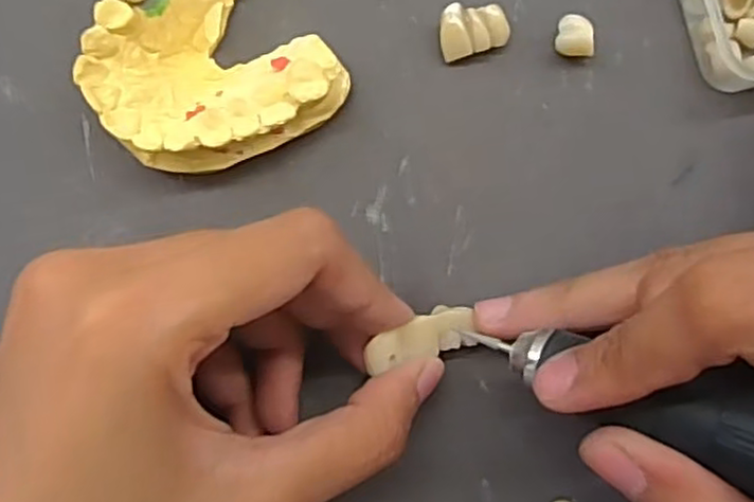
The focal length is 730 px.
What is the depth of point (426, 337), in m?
0.19
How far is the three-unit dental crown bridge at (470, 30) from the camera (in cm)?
20.6
